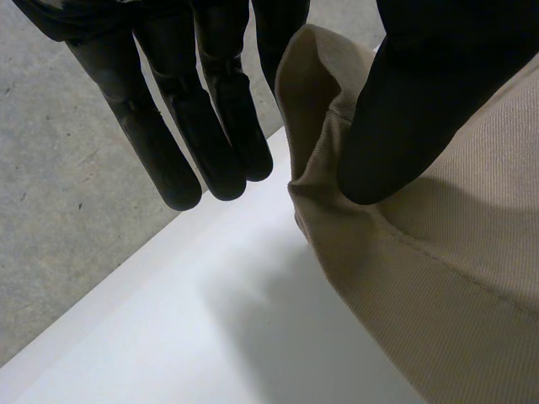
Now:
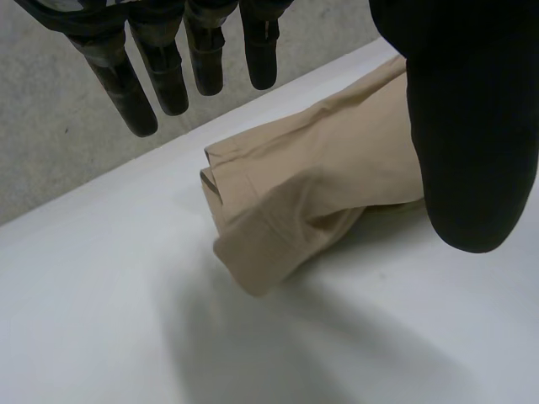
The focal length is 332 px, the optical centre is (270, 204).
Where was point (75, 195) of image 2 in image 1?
[105, 289]
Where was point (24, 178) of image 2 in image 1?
[38, 281]
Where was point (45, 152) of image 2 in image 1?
[58, 240]
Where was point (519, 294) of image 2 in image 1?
out of view
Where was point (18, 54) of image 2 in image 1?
[1, 123]
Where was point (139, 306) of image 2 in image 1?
out of view
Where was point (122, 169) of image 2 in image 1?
[159, 238]
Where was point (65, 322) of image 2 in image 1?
out of view
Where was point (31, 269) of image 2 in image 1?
out of view
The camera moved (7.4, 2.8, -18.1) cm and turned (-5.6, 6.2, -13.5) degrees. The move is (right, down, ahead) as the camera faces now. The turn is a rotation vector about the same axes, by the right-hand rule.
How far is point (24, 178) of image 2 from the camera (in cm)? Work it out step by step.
In image 1: (38, 281)
Lens distortion: small
Without the rotation = (38, 281) rotated by (5.6, -6.2, 13.5) degrees = (-26, 188)
Disparity in x = -26 - 24 = -50 px
Pixels from centre = -26 - 270 = -296 px
Depth = (focal length × move right - pixels from centre × move ahead) / disparity = (332 × 7.4 - (-296) × (-18.1)) / (-50) = (2456.8 - 5357.6) / (-50) = -2900.8 / (-50) = 58.0 cm
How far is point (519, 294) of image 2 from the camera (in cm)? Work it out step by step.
In image 1: out of view, so can't triangulate
Depth ≈ 21.4 cm
